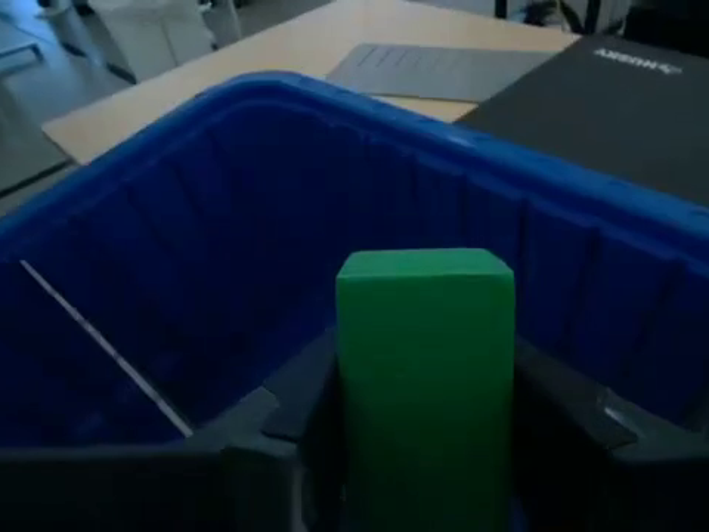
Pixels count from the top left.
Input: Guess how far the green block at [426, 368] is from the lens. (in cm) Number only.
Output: 8.3
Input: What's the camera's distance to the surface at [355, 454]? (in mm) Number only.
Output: 87
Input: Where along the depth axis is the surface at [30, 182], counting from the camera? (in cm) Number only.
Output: 224.7
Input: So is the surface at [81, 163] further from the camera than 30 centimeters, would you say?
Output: yep
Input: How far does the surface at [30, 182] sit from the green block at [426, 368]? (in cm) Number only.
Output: 266.2
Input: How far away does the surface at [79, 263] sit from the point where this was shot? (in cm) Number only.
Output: 28.4
